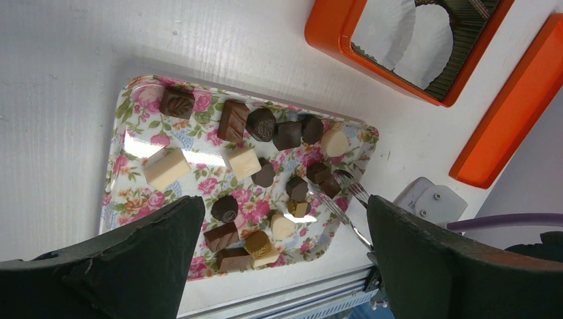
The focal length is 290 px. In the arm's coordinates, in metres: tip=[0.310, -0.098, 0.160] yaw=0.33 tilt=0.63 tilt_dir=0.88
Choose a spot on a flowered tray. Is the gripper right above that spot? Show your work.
Flowered tray: at (149, 133)
Going straight down, the gripper lands at: (200, 110)
Gap right in the image ≈ -0.044 m
Gap up in the image ≈ -0.011 m
Image right, in the arm's axes = (cos(yaw), sin(yaw)) = (cos(0.33), sin(0.33)) = (0.946, 0.324)
Image up, in the arm's axes = (-sin(yaw), cos(yaw)) = (-0.324, 0.946)
Move = gap right * image right + gap up * image up = -0.044 * (0.946, 0.324) + (-0.011) * (-0.324, 0.946) = (-0.038, -0.025) m
New position = tip + move = (0.310, -0.098) + (-0.038, -0.025) = (0.272, -0.123) m
Distance to move = sqrt((-0.038)^2 + (-0.025)^2) = 0.045 m
Lined up (within 0.02 m)? 0.045 >= 0.02, so no
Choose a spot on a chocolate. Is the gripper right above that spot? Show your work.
Chocolate: at (235, 109)
Going straight down, the gripper lands at: (200, 110)
Gap right in the image ≈ 0.027 m
Gap up in the image ≈ -0.001 m
Image right, in the arm's axes = (cos(yaw), sin(yaw)) = (cos(0.33), sin(0.33)) = (0.946, 0.324)
Image up, in the arm's axes = (-sin(yaw), cos(yaw)) = (-0.324, 0.946)
Move = gap right * image right + gap up * image up = 0.027 * (0.946, 0.324) + (-0.001) * (-0.324, 0.946) = (0.026, 0.008) m
New position = tip + move = (0.310, -0.098) + (0.026, 0.008) = (0.336, -0.090) m
Distance to move = sqrt(0.026^2 + 0.008^2) = 0.027 m
Lined up (within 0.02 m)? 0.027 >= 0.02, so no
